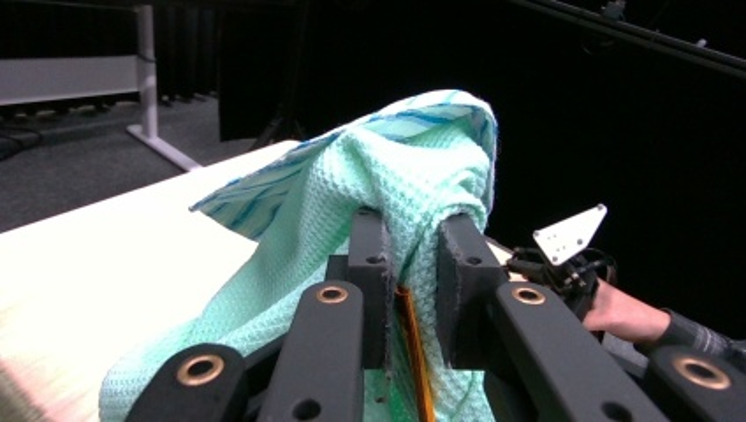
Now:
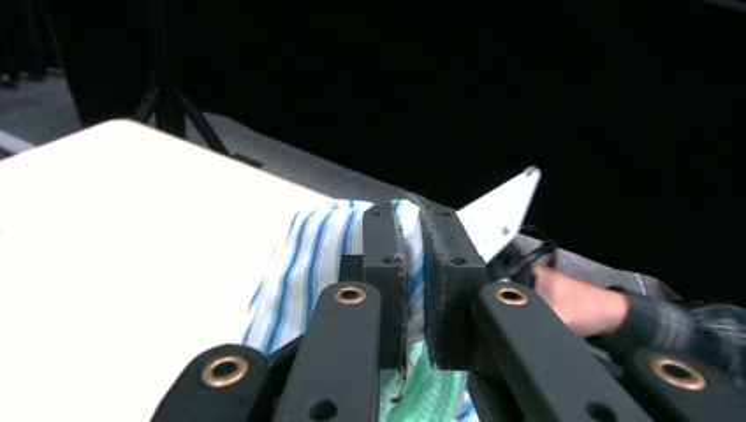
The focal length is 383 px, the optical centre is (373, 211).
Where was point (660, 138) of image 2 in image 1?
[743, 215]
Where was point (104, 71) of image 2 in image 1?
[246, 101]
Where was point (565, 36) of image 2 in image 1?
[649, 112]
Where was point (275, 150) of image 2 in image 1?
hidden
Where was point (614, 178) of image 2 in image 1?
[691, 248]
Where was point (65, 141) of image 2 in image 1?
[264, 150]
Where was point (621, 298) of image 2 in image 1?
[666, 314]
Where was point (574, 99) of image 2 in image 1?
[654, 169]
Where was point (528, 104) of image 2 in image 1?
[608, 168]
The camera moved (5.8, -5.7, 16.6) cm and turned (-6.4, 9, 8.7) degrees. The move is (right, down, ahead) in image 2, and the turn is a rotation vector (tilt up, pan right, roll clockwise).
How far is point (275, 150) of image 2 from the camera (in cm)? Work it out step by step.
Match in image 1: hidden, so can't triangulate
Estimated depth ~ 170.0 cm
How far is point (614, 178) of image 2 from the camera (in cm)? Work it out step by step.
Match in image 1: (691, 248)
Lens distortion: small
With the camera's turn undone = (691, 248) rotated by (6.4, -9, -8.7) degrees = (600, 164)
Parallax in x = 600 - 614 = -14 px
Pixels from centre = 600 - 373 = 227 px
Depth = (focal length * move right - pixels from centre * move ahead) / parallax = (383 * 5.8 - 227 * 16.6) / (-14) = (2221.4 - 3768.2) / (-14) = -1546.8 / (-14) = 110.5 cm
